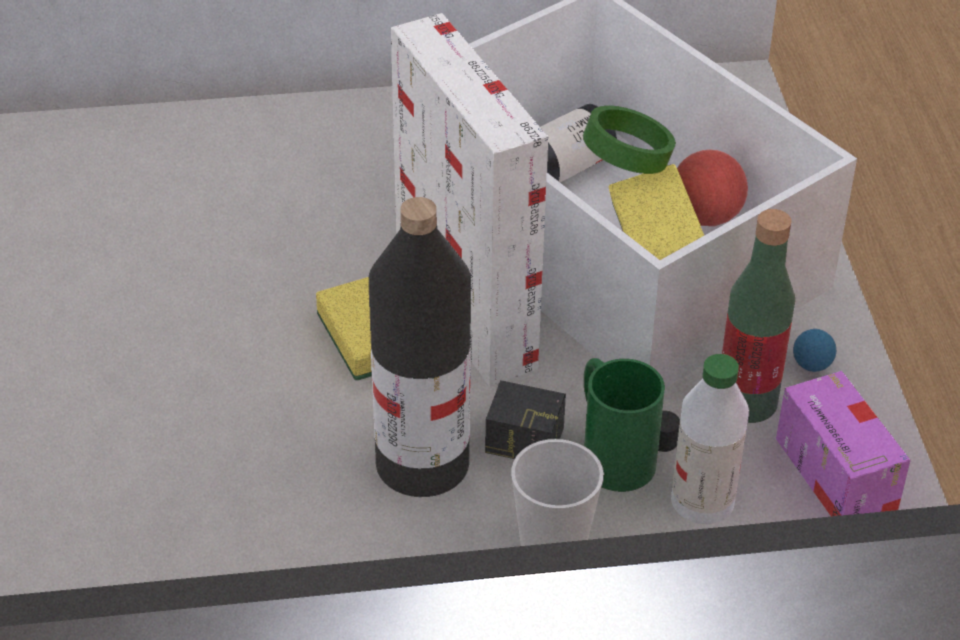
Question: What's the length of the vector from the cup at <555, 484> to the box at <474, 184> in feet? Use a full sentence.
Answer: Going straight from the cup at <555, 484> to the box at <474, 184> covers 1 foot.

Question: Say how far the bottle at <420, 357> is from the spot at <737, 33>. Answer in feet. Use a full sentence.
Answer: As the crow flies, the bottle at <420, 357> to the spot at <737, 33> is 3 feet.

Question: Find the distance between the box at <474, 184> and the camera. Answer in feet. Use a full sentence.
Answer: The range from the camera to the box at <474, 184> is 6 feet.

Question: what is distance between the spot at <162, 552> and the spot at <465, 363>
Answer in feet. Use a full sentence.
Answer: The real-world distance between the spot at <162, 552> and the spot at <465, 363> is approximately 1 foot.

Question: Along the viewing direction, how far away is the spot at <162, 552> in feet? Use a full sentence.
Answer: The distance from the camera to the spot at <162, 552> is 6 feet.

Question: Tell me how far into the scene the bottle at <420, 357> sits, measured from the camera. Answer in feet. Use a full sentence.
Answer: From the lens, the bottle at <420, 357> is about 5 feet away.

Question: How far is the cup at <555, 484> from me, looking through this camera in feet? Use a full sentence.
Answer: The cup at <555, 484> is at a depth of 6 feet.

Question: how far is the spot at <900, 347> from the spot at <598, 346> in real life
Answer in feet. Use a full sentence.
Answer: Measured point to point, the spot at <598, 346> and the spot at <900, 347> are 4 feet apart.

